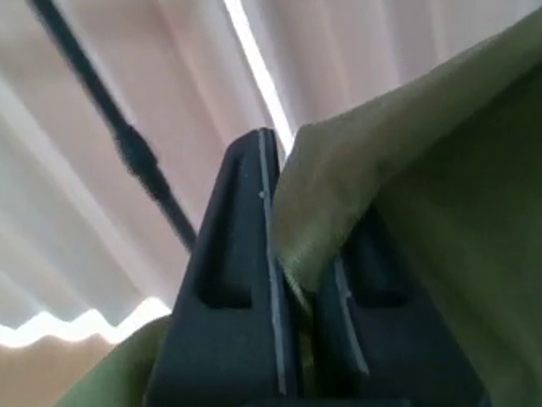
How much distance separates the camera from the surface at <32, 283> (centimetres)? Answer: 124 centimetres.
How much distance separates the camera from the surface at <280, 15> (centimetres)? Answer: 73 centimetres.
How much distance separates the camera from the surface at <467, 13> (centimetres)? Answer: 74 centimetres.
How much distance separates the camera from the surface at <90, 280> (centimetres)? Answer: 125 centimetres.
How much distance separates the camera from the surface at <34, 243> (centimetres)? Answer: 113 centimetres.
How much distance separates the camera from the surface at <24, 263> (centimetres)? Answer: 118 centimetres.
